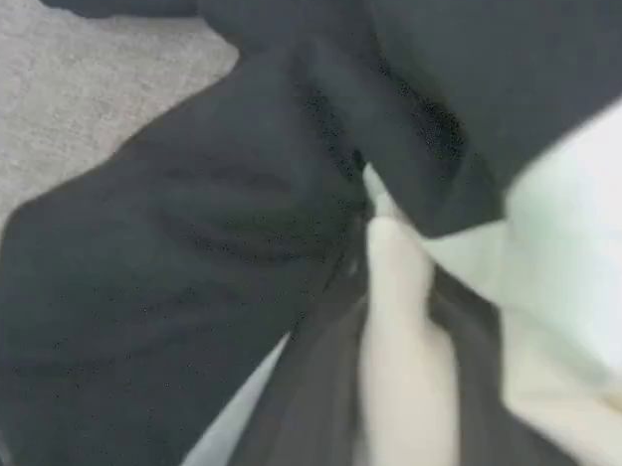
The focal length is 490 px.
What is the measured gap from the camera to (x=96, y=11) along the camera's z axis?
149 mm

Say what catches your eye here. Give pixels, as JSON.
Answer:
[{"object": "black sleeve", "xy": [168, 260]}]

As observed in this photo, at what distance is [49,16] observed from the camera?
0.523 ft

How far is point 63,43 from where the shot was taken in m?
0.16

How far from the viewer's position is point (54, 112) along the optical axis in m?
0.15

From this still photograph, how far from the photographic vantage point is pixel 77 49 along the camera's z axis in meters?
0.15

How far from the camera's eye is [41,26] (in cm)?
16.0

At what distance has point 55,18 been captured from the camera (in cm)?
15.9
